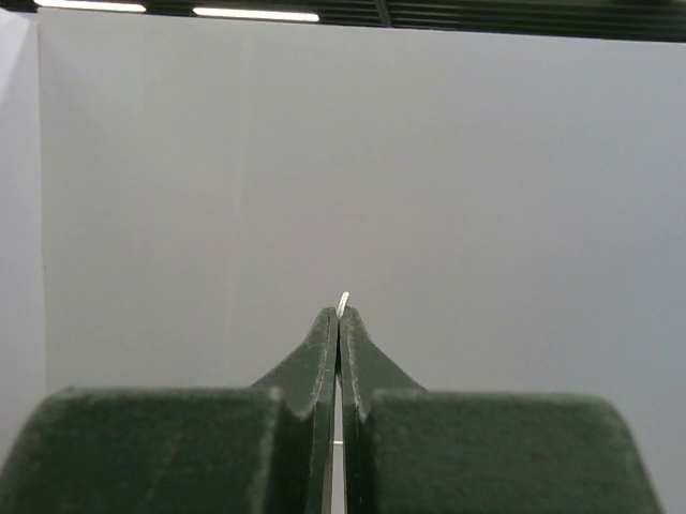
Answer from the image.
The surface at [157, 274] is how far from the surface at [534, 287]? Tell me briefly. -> Roughly 64.5 cm in a straight line.
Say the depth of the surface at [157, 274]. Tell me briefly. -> About 77.0 cm.
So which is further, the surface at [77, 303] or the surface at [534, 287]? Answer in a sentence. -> The surface at [77, 303] is the more distant one.
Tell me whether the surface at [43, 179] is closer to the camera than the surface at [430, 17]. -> yes
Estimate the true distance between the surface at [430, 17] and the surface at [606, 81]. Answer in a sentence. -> They're about 323.1 cm apart.
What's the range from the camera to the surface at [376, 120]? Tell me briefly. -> Roughly 64.1 cm from the viewpoint.
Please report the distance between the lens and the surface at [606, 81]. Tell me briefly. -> 55.8 cm, roughly.
